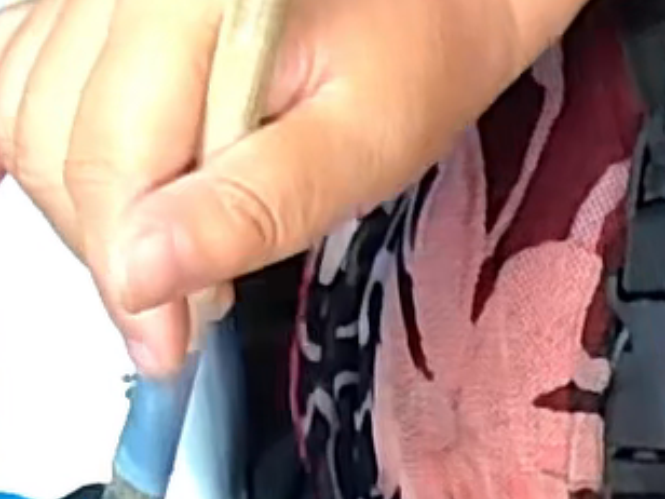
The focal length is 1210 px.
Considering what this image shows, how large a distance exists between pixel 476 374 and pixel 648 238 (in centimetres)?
5.8

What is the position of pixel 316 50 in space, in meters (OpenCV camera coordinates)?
(-0.003, -0.038, 0.233)

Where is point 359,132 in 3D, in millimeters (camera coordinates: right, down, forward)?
(5, -22, 233)

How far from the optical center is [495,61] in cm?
26.6

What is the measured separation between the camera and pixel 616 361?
0.931ft

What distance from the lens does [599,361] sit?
28.6 cm

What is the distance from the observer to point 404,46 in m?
0.243

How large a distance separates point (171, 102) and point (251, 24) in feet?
0.069

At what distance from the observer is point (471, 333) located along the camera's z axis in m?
0.318

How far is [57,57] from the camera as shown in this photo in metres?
0.242

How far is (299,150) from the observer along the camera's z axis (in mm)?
226

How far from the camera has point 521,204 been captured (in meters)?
0.314

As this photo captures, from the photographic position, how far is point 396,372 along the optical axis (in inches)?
13.59

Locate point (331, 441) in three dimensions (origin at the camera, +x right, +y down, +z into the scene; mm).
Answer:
(0, 77, 487)
